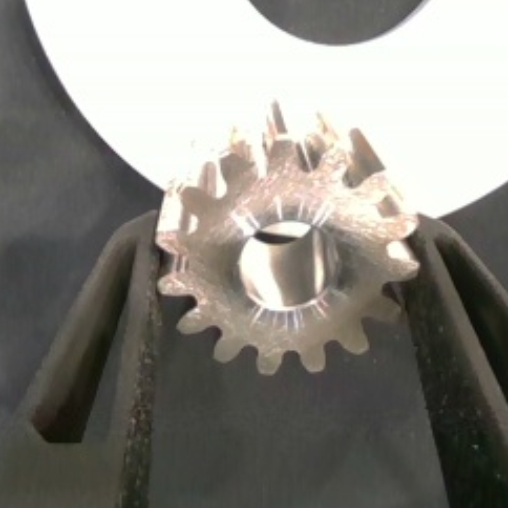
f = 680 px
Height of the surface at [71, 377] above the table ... 0.086 meters
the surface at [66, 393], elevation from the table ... 0.088 meters
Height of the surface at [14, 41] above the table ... 0.000 meters
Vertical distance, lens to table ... 0.163 meters
